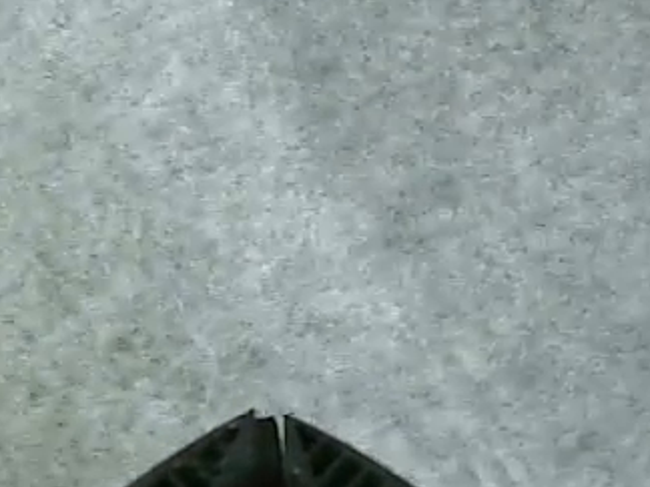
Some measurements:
depth to the spot at pixel (243, 189):
25.9 cm
the spot at pixel (123, 151) camera range:
26.6 cm
viewer distance to the spot at pixel (67, 25):
26.6 cm
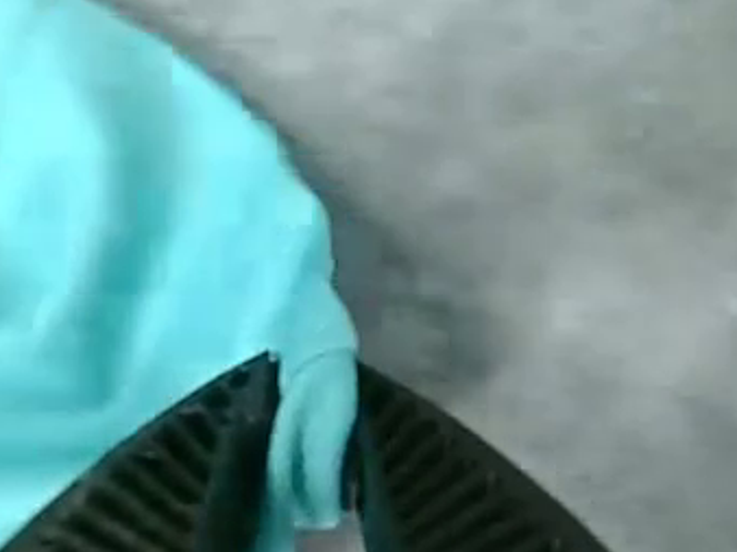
depth to the spot at pixel (598, 276):
15.5 cm
the spot at pixel (482, 252) camera range:
15.5 cm
viewer distance to the spot at pixel (319, 40):
14.2 cm
